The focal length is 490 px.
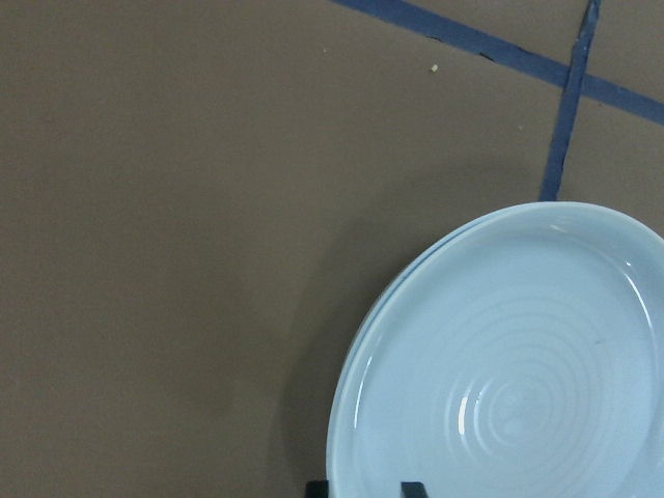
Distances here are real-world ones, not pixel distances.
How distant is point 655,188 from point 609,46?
69mm

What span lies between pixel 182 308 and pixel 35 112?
77mm

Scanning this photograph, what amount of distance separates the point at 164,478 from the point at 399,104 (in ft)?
0.53

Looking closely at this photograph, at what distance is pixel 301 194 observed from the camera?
0.579ft

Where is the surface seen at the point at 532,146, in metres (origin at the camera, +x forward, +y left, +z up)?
(0.203, -0.083, 0.046)

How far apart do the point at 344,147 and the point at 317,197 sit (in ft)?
0.07

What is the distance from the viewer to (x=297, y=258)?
0.18 m

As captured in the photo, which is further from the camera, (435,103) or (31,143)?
(435,103)

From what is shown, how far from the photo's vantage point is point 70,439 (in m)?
0.16

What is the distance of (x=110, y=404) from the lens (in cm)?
16.5

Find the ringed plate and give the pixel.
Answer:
[519,393]

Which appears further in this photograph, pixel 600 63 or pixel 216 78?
pixel 600 63

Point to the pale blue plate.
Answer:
(415, 272)

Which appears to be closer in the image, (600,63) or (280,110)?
(280,110)

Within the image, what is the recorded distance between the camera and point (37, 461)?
16.0cm

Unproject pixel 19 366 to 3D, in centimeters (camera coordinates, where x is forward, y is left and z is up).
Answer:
(15.6, 10.0, -3.5)

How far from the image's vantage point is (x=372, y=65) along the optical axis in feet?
0.59

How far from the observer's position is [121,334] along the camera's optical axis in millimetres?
164

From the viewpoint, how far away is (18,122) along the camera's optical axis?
151 mm
